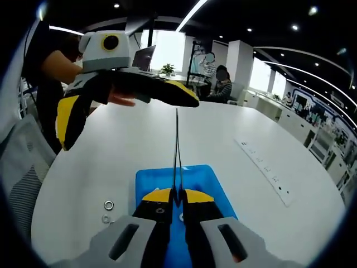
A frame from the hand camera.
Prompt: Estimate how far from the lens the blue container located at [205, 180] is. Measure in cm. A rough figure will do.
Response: Around 19 cm

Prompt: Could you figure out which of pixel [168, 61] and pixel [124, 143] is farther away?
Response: Pixel [168, 61]

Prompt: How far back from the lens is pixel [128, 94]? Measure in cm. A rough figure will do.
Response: Around 16 cm

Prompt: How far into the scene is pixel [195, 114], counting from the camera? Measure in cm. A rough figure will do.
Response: Around 54 cm

